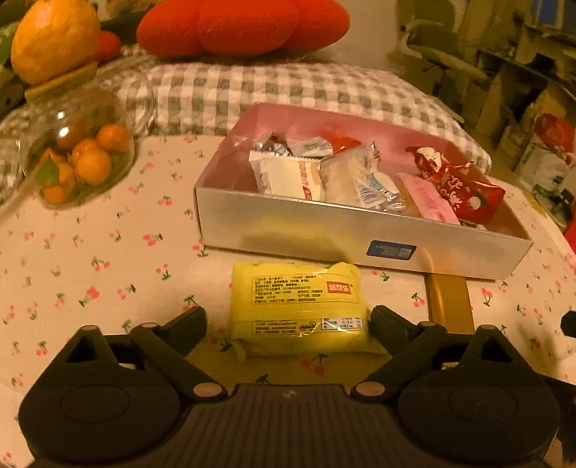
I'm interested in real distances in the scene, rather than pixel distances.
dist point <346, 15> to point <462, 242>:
40.6 centimetres
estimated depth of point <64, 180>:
19.6 centimetres
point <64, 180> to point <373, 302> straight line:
28.7 centimetres
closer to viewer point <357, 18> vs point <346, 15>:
Point <346, 15>
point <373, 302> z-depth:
17.1 centimetres
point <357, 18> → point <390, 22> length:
25.4 centimetres
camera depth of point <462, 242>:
15.9 centimetres
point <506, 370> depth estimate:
5.2 centimetres
